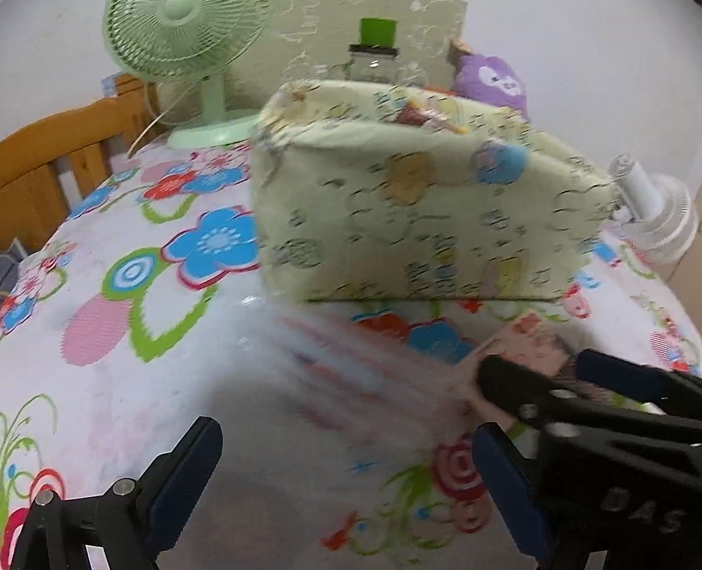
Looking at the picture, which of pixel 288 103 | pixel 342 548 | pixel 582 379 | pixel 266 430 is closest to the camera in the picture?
pixel 342 548

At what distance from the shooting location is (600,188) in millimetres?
129

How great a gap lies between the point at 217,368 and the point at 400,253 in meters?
0.10

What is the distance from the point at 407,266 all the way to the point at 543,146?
15.5cm

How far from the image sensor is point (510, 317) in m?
0.18

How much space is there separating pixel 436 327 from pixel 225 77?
1.888 feet

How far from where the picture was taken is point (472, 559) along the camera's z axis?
0.08m

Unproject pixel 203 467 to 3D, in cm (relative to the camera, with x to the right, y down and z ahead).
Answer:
(-4.8, 5.7, 8.3)

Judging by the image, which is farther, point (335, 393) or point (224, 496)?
point (335, 393)

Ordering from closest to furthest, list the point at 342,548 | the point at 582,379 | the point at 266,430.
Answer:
1. the point at 342,548
2. the point at 266,430
3. the point at 582,379

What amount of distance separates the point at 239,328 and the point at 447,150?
12.9cm

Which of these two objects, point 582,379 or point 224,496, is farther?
point 582,379

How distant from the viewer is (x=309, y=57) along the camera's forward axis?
47.0 cm

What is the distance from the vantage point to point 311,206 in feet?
0.41

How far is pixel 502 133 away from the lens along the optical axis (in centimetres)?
24.1

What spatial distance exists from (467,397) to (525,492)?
0.236 feet

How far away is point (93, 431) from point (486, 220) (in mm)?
214

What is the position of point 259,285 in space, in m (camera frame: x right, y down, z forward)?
(-0.053, -0.001, 0.184)

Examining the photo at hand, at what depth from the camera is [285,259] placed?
0.15m

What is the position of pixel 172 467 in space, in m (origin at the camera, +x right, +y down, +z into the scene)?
(-0.051, 0.049, 0.069)

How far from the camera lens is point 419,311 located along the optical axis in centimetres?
17.7

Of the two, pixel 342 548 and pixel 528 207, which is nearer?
pixel 342 548

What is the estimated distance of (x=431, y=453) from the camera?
4.62 inches
